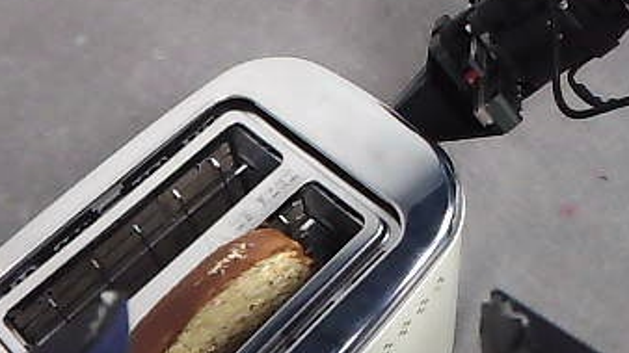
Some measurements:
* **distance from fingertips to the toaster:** 11 inches
